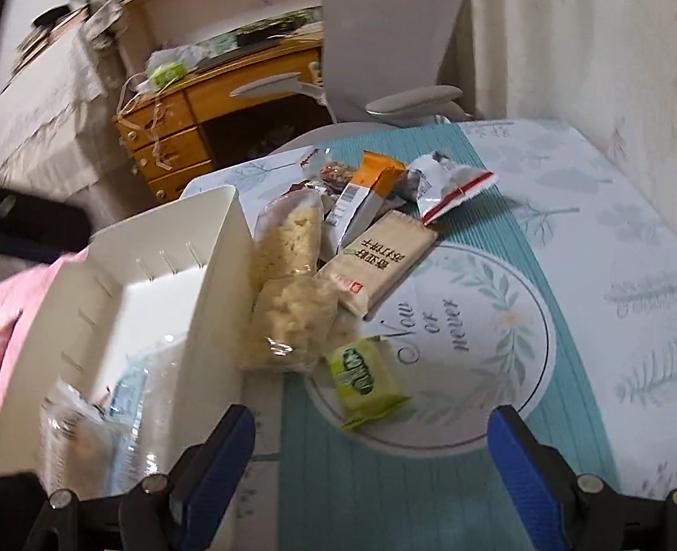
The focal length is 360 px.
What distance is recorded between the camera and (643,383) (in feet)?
0.626

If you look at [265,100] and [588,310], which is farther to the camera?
[265,100]

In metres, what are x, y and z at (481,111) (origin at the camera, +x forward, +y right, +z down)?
(0.687, 0.300, -0.365)

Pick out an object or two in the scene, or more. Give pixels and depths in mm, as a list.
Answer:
- small table (665,378): 185 mm
- grey office chair (393,23): 737 mm

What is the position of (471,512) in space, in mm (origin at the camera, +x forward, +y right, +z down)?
(173, 78, 142)

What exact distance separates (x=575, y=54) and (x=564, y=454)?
0.545 m

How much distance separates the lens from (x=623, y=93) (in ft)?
1.039

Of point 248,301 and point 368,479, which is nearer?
point 368,479

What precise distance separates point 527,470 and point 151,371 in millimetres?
242

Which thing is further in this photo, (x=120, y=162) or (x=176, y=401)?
(x=120, y=162)

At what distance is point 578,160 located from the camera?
401 millimetres

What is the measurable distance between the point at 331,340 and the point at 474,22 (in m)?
0.678

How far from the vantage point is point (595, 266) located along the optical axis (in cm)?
27.6

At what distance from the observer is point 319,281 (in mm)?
300

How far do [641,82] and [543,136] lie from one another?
7.67 inches

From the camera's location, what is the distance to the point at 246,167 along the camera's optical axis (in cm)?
55.6

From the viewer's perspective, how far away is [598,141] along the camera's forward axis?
0.416 meters

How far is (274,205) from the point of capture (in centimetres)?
36.3
